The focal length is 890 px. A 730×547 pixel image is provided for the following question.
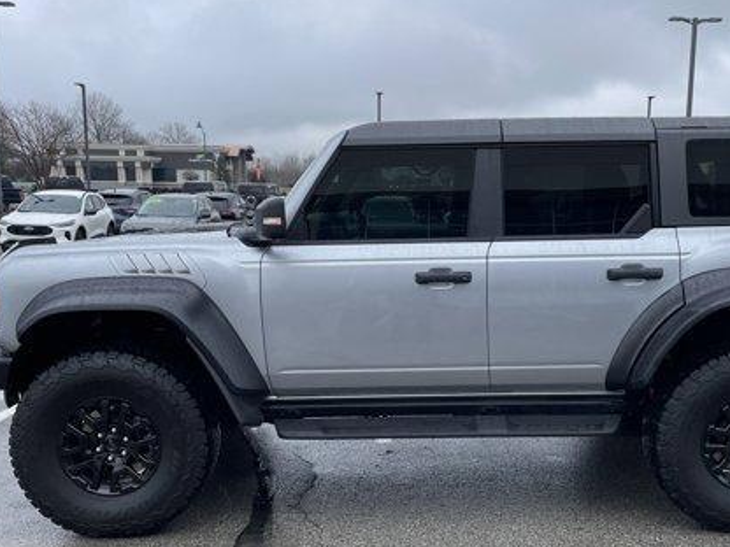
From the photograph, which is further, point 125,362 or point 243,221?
point 243,221

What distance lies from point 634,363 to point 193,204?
18.1 metres

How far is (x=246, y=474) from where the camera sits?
213 inches

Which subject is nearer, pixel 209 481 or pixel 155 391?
pixel 155 391

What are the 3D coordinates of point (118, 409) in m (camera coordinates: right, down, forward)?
(-1.20, 0.67, 4.46)

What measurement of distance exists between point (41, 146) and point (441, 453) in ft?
169

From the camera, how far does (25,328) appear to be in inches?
172

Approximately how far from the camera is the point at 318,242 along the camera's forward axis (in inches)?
173

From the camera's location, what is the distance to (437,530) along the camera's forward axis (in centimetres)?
445

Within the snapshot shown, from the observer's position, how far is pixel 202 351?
4332 millimetres

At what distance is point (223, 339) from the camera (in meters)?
4.34

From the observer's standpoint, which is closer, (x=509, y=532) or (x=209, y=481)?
(x=509, y=532)

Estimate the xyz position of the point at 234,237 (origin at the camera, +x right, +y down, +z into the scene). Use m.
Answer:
(-0.66, -0.18, 4.61)

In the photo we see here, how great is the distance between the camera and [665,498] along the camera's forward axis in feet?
15.8

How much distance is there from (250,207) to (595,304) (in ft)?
8.29

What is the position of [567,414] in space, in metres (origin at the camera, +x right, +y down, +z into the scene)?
(1.01, 0.71, 4.37)

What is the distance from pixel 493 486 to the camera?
5.09 meters

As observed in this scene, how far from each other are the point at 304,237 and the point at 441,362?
907 millimetres

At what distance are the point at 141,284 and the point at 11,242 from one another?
1839 cm

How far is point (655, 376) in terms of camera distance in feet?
14.4

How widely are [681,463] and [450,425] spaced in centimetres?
114
